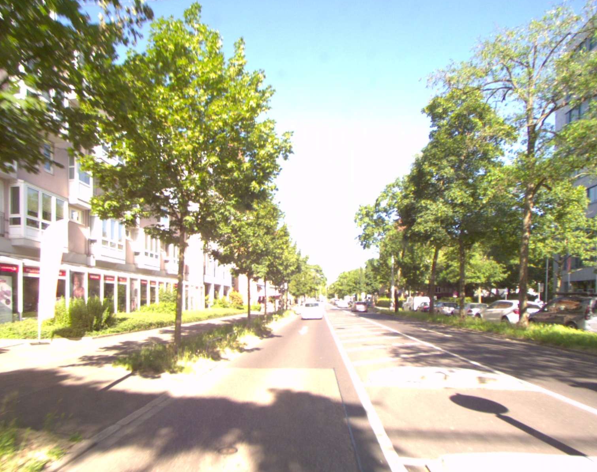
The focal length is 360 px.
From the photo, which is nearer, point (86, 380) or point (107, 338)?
point (86, 380)

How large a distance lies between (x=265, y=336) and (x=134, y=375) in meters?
9.39

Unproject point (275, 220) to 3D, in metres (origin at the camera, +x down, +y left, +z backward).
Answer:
(-0.65, 1.36, -17.19)

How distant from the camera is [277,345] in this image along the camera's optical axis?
12.5 m

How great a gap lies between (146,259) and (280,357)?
18930 millimetres

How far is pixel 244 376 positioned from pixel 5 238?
44.9 ft

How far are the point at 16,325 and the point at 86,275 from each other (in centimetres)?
438

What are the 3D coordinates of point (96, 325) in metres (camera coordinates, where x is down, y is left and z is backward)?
(3.05, 7.27, -11.55)

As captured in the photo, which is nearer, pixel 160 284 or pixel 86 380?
pixel 86 380

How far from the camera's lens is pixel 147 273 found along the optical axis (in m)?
26.5

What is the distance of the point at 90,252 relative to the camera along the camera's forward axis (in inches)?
777

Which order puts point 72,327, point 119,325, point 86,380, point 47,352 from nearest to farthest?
point 86,380
point 47,352
point 72,327
point 119,325

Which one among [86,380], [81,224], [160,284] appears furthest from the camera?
[160,284]

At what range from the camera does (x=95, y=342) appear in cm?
1081

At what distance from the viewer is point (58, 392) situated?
17.0ft

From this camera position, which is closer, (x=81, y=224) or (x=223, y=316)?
(x=81, y=224)

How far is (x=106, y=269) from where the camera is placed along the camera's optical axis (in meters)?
21.2

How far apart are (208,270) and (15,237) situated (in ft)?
78.0

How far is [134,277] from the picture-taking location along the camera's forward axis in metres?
21.6

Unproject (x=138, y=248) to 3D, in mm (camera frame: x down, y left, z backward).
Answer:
(871, 12016, -25166)

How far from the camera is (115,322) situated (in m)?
12.8

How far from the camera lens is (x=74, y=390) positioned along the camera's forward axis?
5.39 m

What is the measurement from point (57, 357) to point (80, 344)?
229 centimetres
